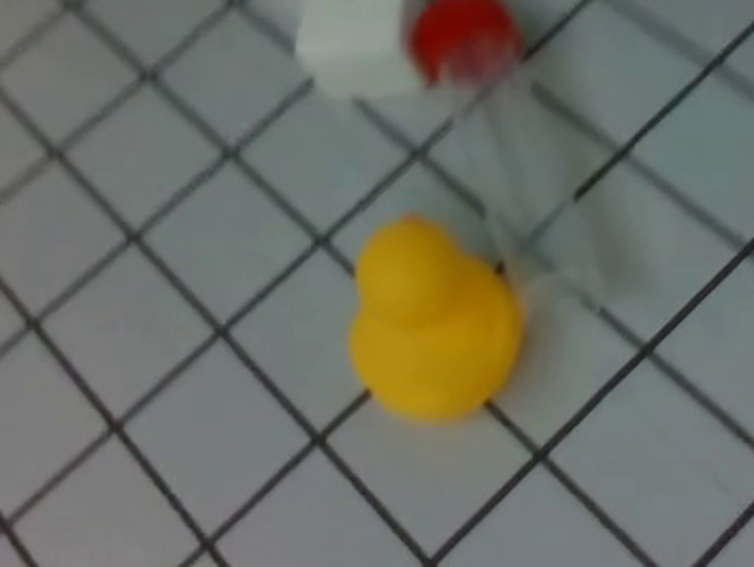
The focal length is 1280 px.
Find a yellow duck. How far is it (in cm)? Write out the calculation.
Location: (435, 346)
Endpoints: (357, 273), (499, 388)
Span in pixels = sqrt((499 - 357)^2 + (388 - 273)^2) = 183 px
Real span ≈ 4.8 cm
Depth = focal length * real span / span in pixels = 1280 * 4.8 / 183 = 33.6 cm
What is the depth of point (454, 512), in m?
0.34
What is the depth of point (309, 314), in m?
0.38
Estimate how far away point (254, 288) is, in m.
0.39
